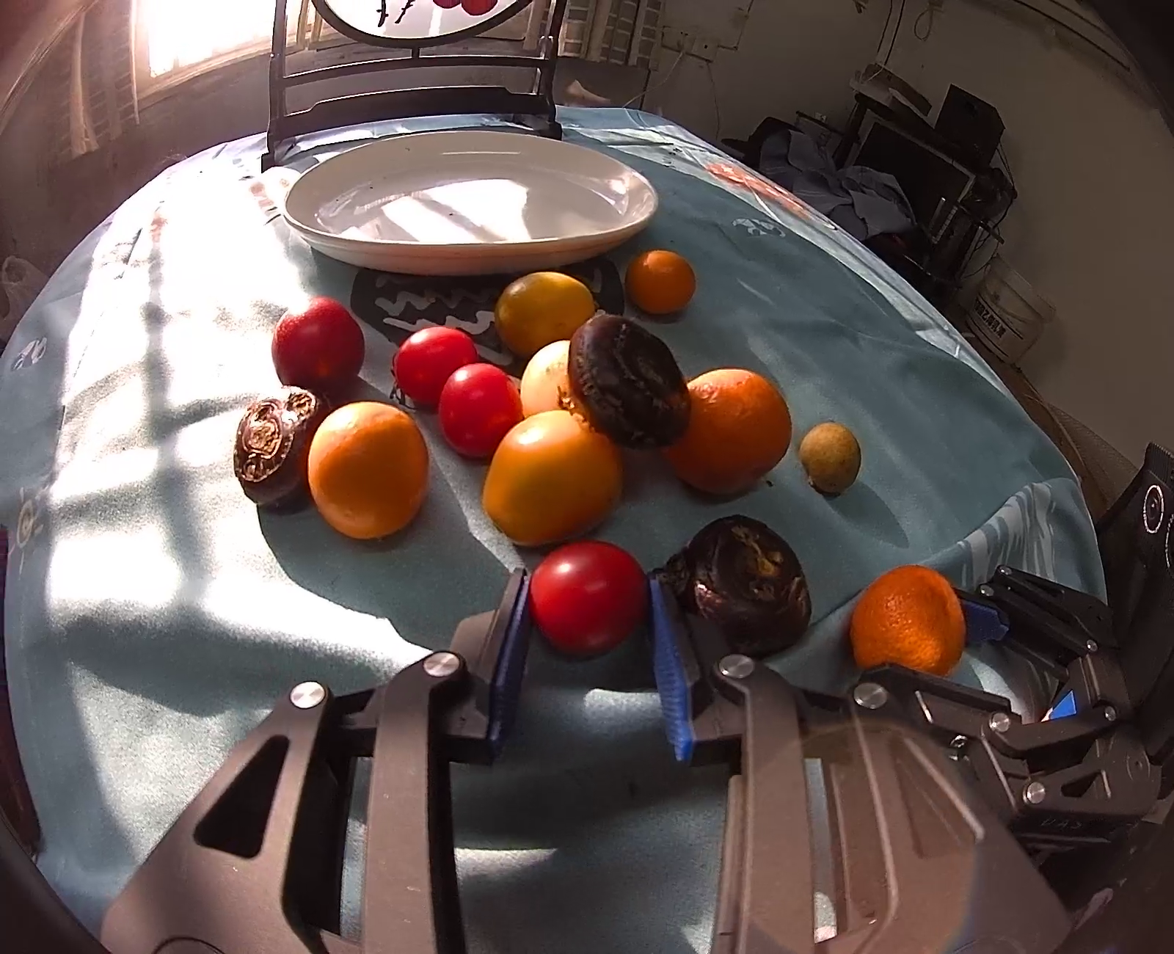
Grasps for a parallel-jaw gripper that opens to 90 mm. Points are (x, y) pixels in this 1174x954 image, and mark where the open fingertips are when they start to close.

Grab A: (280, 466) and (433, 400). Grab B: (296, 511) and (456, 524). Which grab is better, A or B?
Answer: B

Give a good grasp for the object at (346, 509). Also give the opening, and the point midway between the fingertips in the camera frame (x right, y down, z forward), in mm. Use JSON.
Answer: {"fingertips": [[293, 526], [463, 455]], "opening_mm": 60, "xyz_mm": [-65, 8, 129]}

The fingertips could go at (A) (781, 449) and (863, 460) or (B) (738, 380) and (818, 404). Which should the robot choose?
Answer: A

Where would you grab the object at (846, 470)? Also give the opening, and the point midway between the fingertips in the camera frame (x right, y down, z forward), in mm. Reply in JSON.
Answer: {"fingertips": [[785, 421], [866, 502]], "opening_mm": 51, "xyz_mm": [103, -2, 176]}

